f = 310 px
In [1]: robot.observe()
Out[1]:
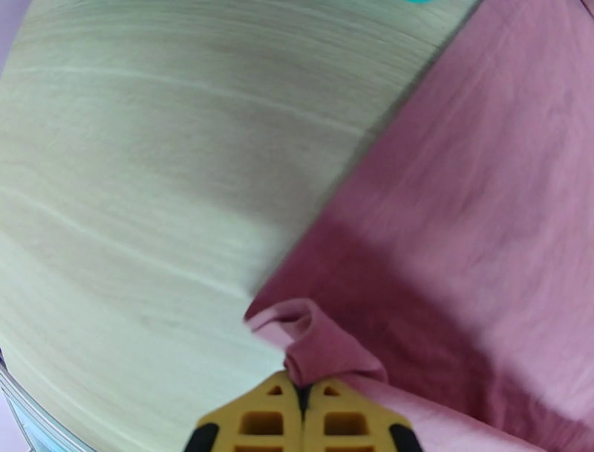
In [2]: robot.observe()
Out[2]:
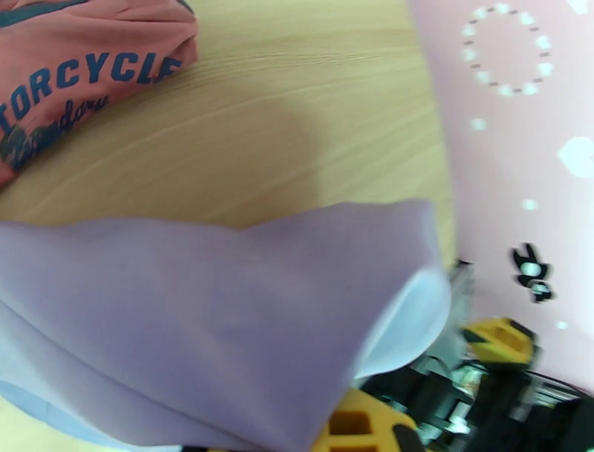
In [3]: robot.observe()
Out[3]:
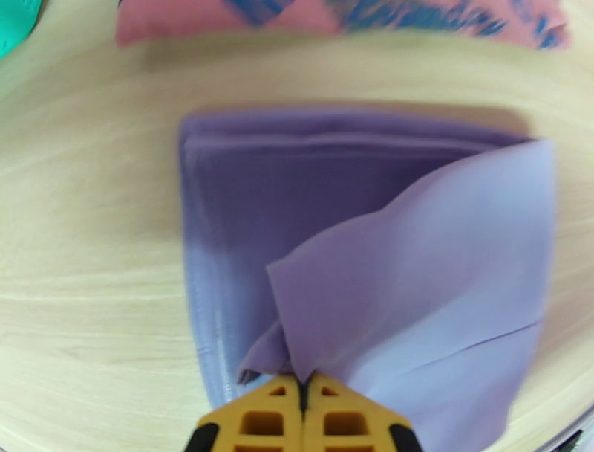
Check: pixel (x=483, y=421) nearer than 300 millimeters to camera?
yes
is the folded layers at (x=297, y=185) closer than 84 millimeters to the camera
no
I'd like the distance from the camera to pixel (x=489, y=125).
Somewhere near 149 millimeters.
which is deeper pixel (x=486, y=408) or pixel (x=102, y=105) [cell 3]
Pixel (x=486, y=408) is farther.
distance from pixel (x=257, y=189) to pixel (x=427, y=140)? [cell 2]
302 millimeters
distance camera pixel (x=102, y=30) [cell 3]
Somewhere near 123 millimeters.
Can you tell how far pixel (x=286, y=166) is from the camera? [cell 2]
The camera is 308 millimeters from pixel (x=286, y=166).
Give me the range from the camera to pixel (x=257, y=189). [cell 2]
It's 294 millimeters away.
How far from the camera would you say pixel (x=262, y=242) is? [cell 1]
It's roughly 143 millimeters from the lens.
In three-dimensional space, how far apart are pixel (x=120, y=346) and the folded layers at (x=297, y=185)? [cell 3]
roughly 141 millimeters
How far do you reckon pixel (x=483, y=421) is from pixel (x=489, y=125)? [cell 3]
roughly 207 millimeters
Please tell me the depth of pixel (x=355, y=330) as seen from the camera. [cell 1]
It's 146 millimeters away.
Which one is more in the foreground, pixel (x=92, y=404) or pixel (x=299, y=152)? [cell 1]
The closer one is pixel (x=299, y=152).
